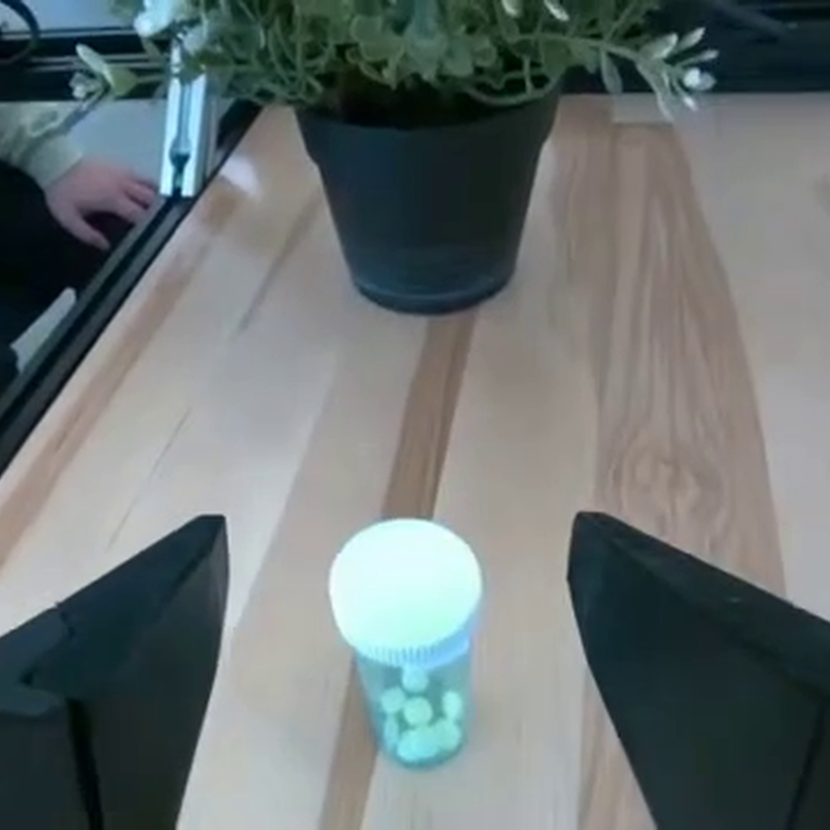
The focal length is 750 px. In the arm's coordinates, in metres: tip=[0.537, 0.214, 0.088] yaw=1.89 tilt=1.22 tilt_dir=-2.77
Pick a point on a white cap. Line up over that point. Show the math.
White cap: at (406, 637)
Going straight down, the gripper lands at: (417, 635)
Gap right in the picture ≈ -0.002 m
Gap up in the picture ≈ 0.000 m
Picture right, in the arm's axes = (cos(yaw), sin(yaw)) = (cos(1.89), sin(1.89)) = (-0.314, 0.949)
Picture up, in the arm's axes = (-sin(yaw), cos(yaw)) = (-0.949, -0.314)
Move = gap right * picture right + gap up * picture up = -0.002 * (-0.314, 0.949) + 0.000 * (-0.949, -0.314) = (0.001, -0.002) m
Target = tip + move = (0.537, 0.214) + (0.001, -0.002) = (0.538, 0.212) m
Length of the move = sqrt(0.001^2 + (-0.002)^2) = 0.002 m
Lined up already (within 0.02 m)? 0.002 < 0.02, so yes
